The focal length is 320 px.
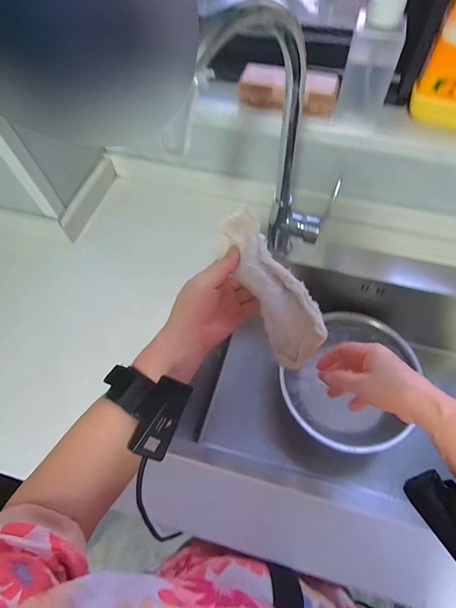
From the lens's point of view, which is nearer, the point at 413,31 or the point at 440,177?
the point at 413,31

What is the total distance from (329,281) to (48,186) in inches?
21.08

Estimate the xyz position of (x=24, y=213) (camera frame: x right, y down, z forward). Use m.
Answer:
(-0.479, -0.209, 0.800)

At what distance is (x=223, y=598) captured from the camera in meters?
0.26

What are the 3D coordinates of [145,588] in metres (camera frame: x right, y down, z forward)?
(-0.062, 0.217, 0.231)

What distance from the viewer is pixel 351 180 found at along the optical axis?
24.18 inches

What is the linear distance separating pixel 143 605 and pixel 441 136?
2.335 ft

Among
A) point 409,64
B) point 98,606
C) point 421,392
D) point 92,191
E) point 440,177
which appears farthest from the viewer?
point 92,191

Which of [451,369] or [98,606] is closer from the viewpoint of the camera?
[98,606]

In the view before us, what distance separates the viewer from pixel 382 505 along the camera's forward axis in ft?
1.66

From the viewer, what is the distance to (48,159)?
582 millimetres

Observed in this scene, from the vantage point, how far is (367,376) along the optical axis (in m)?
0.32

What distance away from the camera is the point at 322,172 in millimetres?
609

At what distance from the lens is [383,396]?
304mm

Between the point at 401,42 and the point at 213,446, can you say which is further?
the point at 213,446

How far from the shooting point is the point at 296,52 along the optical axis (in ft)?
1.14

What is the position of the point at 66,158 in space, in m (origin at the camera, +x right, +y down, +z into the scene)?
(-0.290, -0.262, 0.617)

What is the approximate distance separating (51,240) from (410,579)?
1006 millimetres

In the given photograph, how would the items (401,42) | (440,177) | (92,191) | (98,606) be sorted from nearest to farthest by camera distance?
(98,606) → (401,42) → (440,177) → (92,191)

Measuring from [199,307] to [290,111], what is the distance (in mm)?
272

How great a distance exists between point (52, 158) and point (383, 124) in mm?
569

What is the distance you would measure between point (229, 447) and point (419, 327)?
0.53 m

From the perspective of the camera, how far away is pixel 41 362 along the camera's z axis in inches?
33.24
